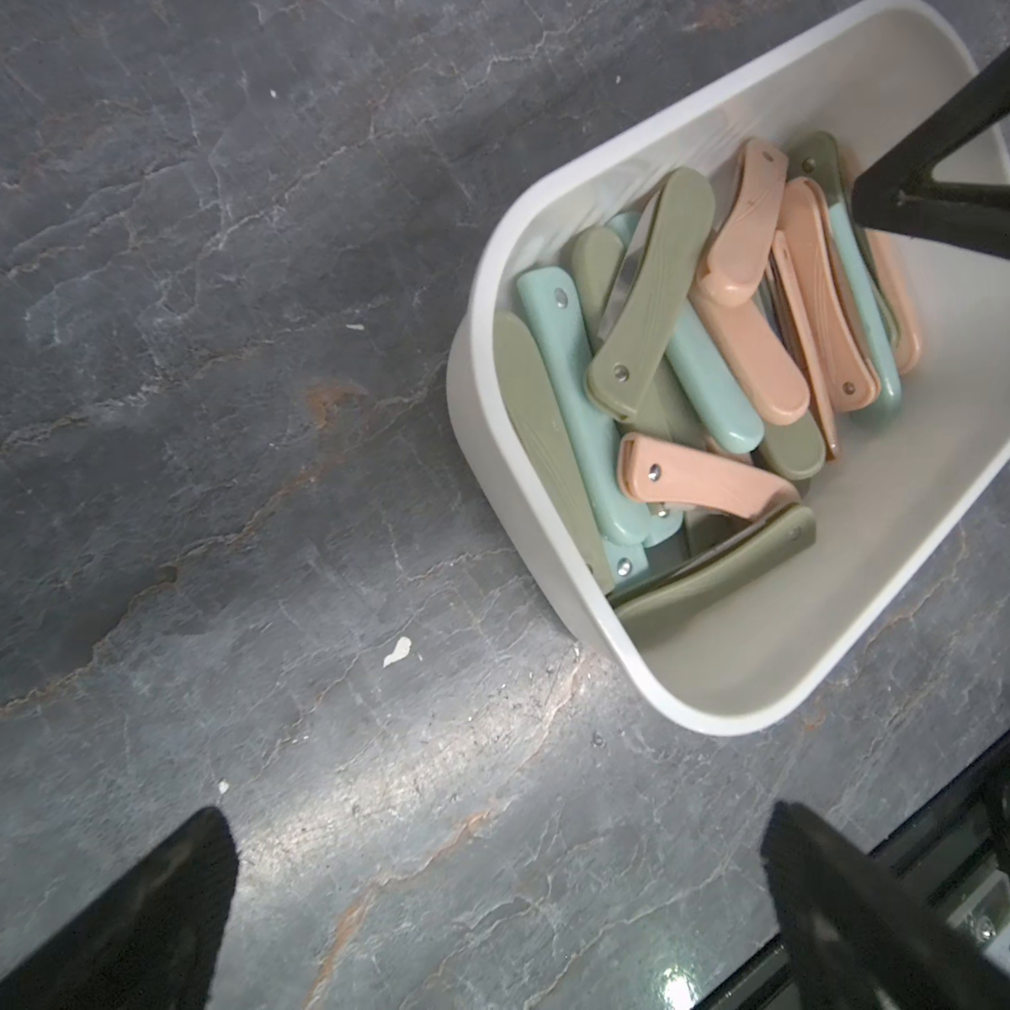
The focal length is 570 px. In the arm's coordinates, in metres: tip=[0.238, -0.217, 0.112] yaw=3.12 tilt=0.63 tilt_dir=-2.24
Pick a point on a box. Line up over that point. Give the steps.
Box: at (727, 717)
Going straight down, the gripper lands at: (372, 676)
Offset right in the image ≈ 0.090 m
Offset up in the image ≈ -0.005 m
Image right, in the arm's axes = (cos(yaw), sin(yaw)) = (cos(3.12), sin(3.12)) = (-1.000, 0.022)
Image up, in the arm's axes = (-sin(yaw), cos(yaw)) = (-0.022, -1.000)
Move = offset right × image right + offset up × image up = 0.090 × (-1.000, 0.022) + (-0.005) × (-0.022, -1.000) = (-0.090, 0.007) m
Target = tip + move = (0.238, -0.217) + (-0.090, 0.007) = (0.148, -0.210) m
Distance to move = √((-0.090)² + 0.007²) = 0.090 m
Lined up before moving (within 0.02 m)? 0.090 ≥ 0.02, so no
